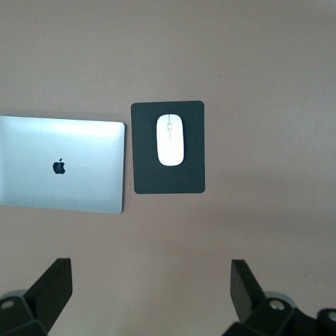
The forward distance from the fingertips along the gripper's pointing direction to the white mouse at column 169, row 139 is 439 millimeters.
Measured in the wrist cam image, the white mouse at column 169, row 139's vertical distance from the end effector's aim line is 94 millimeters up.
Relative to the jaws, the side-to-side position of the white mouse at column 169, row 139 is 13 millimeters to the right.
